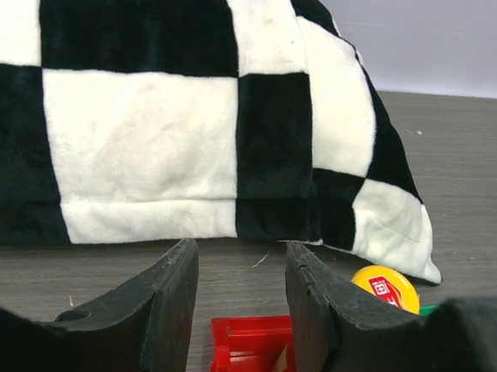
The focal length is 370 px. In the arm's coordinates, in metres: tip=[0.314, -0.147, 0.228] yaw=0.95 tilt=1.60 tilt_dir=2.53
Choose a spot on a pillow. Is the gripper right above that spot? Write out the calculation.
Pillow: at (102, 121)
Spot straight below the gripper: (211, 365)
Error right in the picture ≈ -0.098 m
Error up in the picture ≈ 0.145 m
Picture right, in the arm's axes = (cos(yaw), sin(yaw)) = (cos(0.95), sin(0.95)) = (0.582, 0.813)
Picture up, in the arm's axes = (-sin(yaw), cos(yaw)) = (-0.813, 0.582)
Move = error right × picture right + error up × picture up = -0.098 × (0.582, 0.813) + 0.145 × (-0.813, 0.582) = (-0.175, 0.005) m
New position = tip + move = (0.314, -0.147) + (-0.175, 0.005) = (0.139, -0.142) m
Distance to move = √((-0.175)² + 0.005²) = 0.175 m
Lined up (within 0.02 m)? 0.175 ≥ 0.02, so no
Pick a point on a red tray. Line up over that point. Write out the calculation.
Red tray: at (251, 340)
Spot straight below the gripper: (211, 365)
Error right in the picture ≈ 0.034 m
Error up in the picture ≈ 0.034 m
Picture right, in the arm's axes = (cos(yaw), sin(yaw)) = (cos(0.95), sin(0.95)) = (0.582, 0.813)
Picture up, in the arm's axes = (-sin(yaw), cos(yaw)) = (-0.813, 0.582)
Move = error right × picture right + error up × picture up = 0.034 × (0.582, 0.813) + 0.034 × (-0.813, 0.582) = (-0.008, 0.047) m
New position = tip + move = (0.314, -0.147) + (-0.008, 0.047) = (0.306, -0.100) m
Distance to move = √((-0.008)² + 0.047²) = 0.048 m
Lined up already (within 0.02 m)? 0.048 ≥ 0.02, so no
